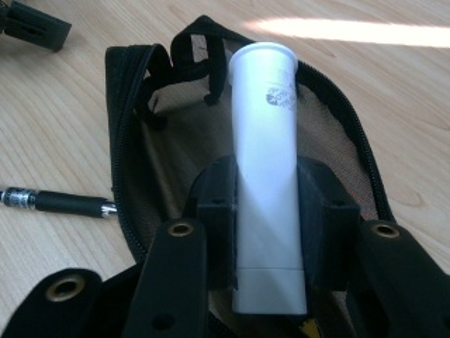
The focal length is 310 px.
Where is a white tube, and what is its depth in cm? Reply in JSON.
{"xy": [265, 141], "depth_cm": 10.2}
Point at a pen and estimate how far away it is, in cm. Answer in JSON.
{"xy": [35, 199], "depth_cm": 16.9}
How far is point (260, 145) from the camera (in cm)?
10.2
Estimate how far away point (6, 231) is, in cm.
16.9
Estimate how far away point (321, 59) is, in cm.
23.9
